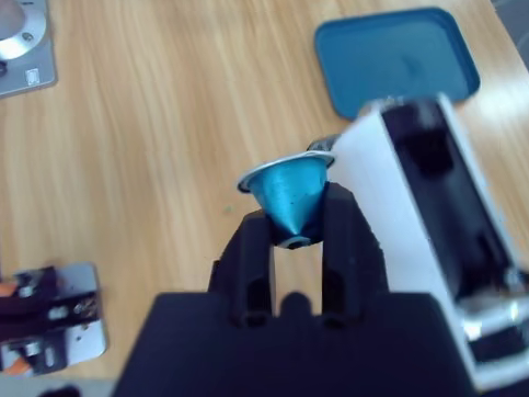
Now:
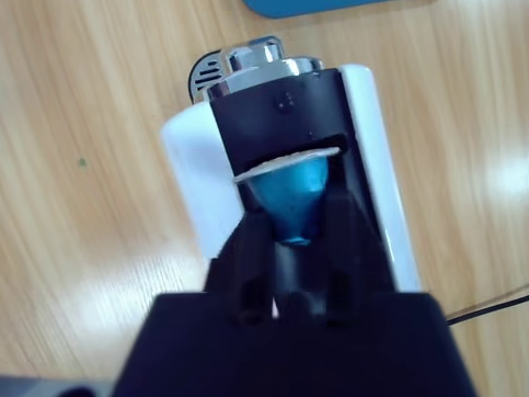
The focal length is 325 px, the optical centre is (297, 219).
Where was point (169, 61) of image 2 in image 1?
[288, 149]
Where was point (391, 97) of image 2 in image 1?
hidden
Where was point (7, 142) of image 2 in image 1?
[179, 199]
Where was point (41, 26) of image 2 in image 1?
[211, 130]
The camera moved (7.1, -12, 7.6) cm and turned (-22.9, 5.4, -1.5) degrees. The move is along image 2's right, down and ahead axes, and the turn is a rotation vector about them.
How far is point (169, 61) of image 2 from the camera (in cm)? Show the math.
Match in image 1: (288, 149)
Lens distortion: small
With the camera's turn undone = (288, 149) rotated by (22.9, -5.4, 1.5) degrees = (256, -11)
Shift in x = 256 - 169 = 87 px
Pixels from centre = 256 - 297 = -41 px
Depth = (focal length * move right - pixels from centre * move ahead) / shift = (325 * 7.1 - (-41) * 7.6) / 87 = (2307.5 - (-311.6)) / 87 = 2619.1 / 87 = 30.1 cm
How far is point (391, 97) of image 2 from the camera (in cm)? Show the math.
Match in image 1: hidden, so can't triangulate
Depth ≈ 34.3 cm
